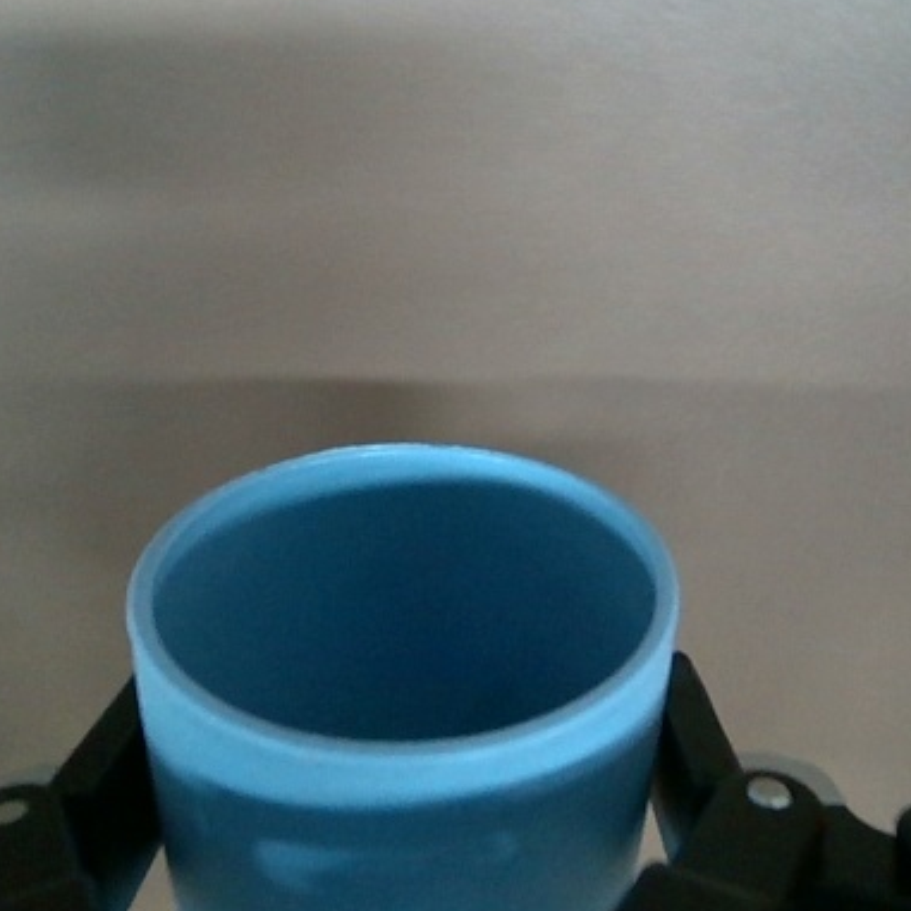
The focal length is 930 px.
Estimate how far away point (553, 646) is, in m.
0.166
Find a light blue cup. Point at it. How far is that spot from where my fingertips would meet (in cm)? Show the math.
Where the fingertips would meet: at (416, 684), depth ≈ 16.4 cm
Light blue cup: at (405, 644), depth ≈ 17.5 cm
Forward = object depth − fingertip depth = 17.5 − 16.4 = 1.1 cm
Right of the fingertips ≈ -0.3 cm
Down from the fingertips ≈ -0.3 cm
Distance = √(forward² + right² + down²) = √(1.1² + (-0.3)² + (-0.3)²) = 1.2 cm
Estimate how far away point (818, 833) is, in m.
0.103
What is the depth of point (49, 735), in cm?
24.8
